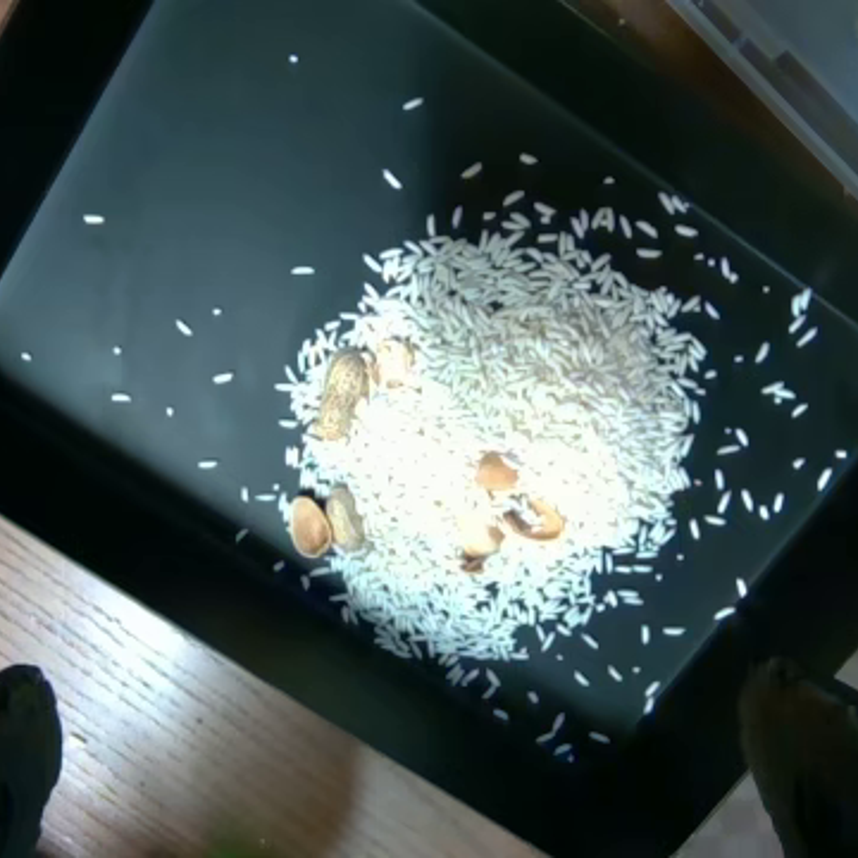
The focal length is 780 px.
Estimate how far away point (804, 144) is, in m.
0.215
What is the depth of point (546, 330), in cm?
22.9
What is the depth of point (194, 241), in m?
0.230
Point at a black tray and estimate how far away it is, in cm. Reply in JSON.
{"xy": [237, 144], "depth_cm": 22.4}
